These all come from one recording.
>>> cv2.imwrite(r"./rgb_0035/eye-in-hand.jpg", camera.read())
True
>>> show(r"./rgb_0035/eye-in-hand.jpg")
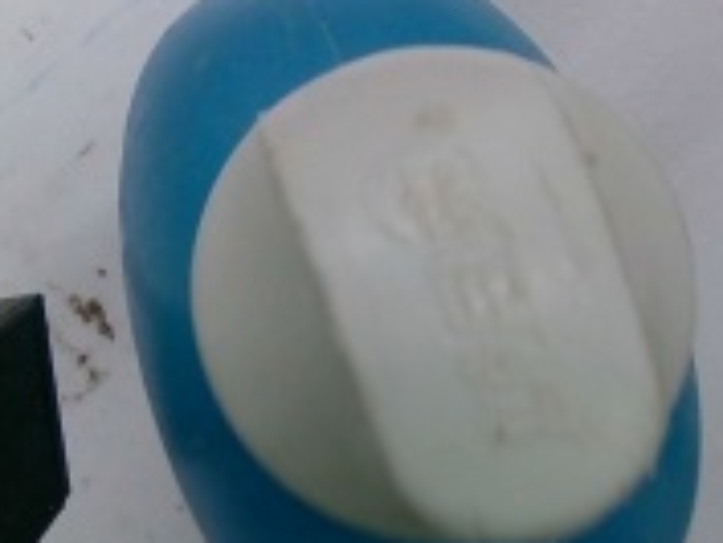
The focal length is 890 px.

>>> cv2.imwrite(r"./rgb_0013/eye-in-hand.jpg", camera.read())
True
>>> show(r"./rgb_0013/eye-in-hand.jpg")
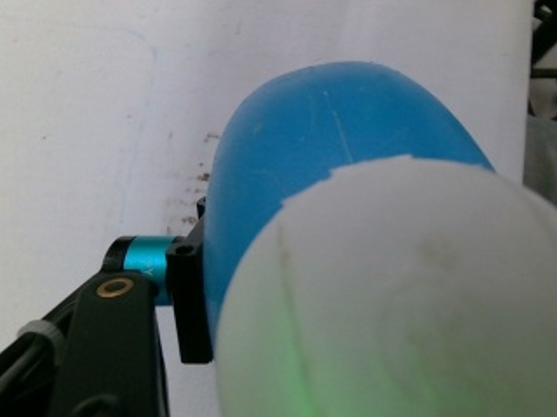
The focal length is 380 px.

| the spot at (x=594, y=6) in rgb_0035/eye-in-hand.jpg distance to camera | 26.7cm |
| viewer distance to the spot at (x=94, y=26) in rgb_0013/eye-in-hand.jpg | 33.5cm |
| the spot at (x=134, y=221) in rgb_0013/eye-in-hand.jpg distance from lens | 30.2cm |
